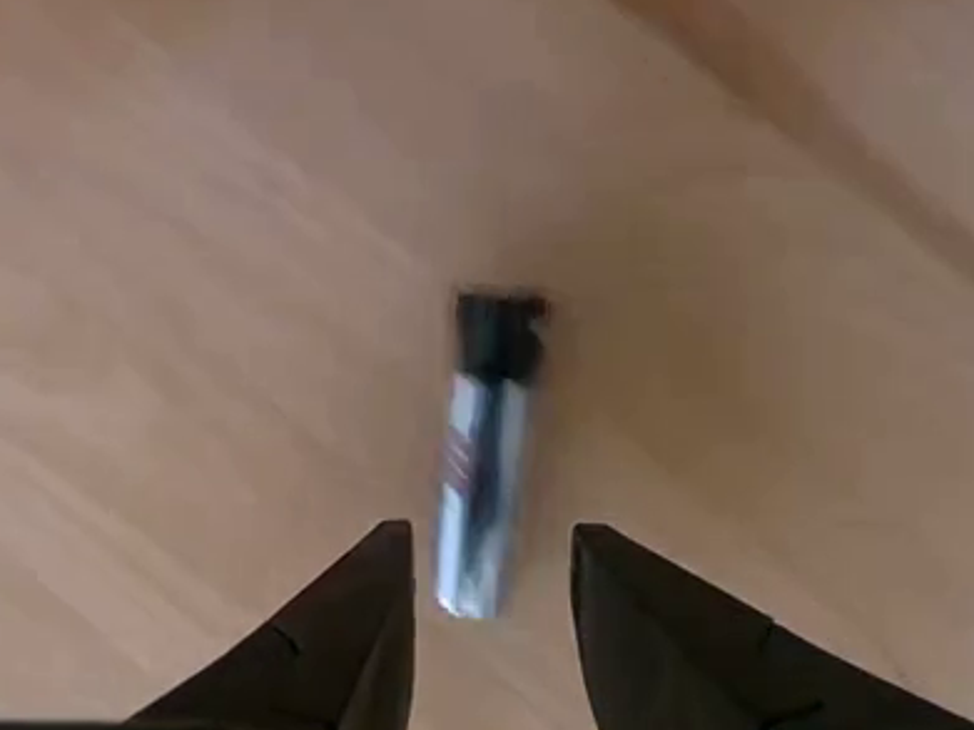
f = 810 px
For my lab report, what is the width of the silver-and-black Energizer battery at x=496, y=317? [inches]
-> 0.5 inches.
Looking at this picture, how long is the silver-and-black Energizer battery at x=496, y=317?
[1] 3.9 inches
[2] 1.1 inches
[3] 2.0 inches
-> 3
